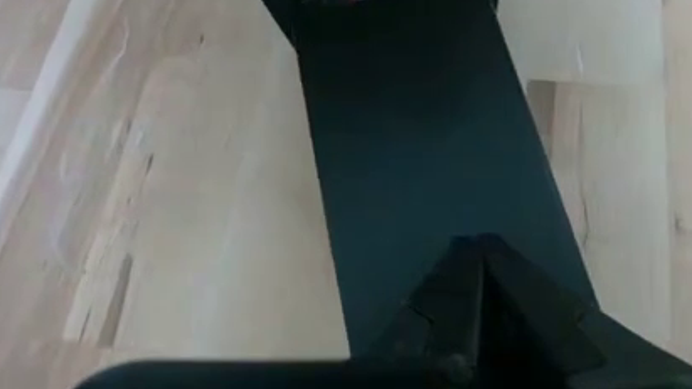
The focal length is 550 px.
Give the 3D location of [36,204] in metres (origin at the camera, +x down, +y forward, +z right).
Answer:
(0.003, 0.177, -0.091)

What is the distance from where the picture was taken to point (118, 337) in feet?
0.52

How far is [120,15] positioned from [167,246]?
0.276 feet

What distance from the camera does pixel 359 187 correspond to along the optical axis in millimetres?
113

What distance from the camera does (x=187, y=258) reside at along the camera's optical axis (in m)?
0.16

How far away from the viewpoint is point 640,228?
132 mm

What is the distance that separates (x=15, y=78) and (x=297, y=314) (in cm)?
12.8

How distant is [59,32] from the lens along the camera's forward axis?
19.6cm

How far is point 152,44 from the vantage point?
18.5 centimetres

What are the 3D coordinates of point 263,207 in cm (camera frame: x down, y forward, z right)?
(0.4, 15.9, -2.2)

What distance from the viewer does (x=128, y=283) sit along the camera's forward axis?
0.16 metres

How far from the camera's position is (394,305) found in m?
0.10

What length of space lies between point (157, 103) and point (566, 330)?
149 mm

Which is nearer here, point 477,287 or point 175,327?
point 477,287

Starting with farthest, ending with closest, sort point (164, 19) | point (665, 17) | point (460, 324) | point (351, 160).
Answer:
1. point (164, 19)
2. point (665, 17)
3. point (351, 160)
4. point (460, 324)

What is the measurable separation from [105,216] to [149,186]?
1.5 cm

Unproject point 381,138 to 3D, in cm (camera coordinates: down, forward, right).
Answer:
(-1.2, 11.4, 0.8)

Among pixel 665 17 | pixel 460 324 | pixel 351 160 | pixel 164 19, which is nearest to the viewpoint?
pixel 460 324

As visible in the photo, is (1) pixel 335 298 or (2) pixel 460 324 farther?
(1) pixel 335 298

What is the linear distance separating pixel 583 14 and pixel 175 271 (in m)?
0.14

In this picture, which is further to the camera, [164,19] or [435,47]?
[164,19]

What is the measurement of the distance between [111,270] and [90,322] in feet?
0.05

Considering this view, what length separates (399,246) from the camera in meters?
0.11
